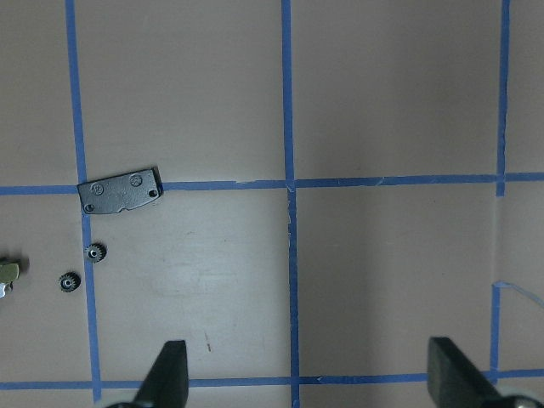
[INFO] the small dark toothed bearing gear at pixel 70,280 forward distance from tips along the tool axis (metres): 0.29
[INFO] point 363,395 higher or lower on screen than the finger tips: lower
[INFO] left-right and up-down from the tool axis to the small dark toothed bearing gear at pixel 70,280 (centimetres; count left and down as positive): [25, 6]
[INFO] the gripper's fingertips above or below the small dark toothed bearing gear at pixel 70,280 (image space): below
